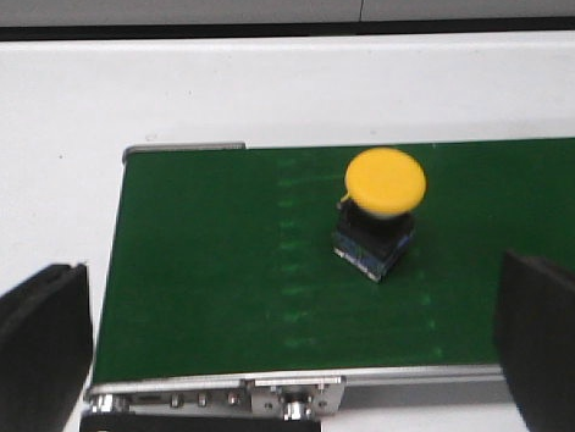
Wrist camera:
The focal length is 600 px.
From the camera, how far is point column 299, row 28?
54 cm
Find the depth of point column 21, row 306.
9 cm
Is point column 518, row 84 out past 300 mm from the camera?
yes
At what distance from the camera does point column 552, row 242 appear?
35 cm
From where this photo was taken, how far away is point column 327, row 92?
51 cm
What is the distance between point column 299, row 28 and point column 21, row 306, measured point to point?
49 cm
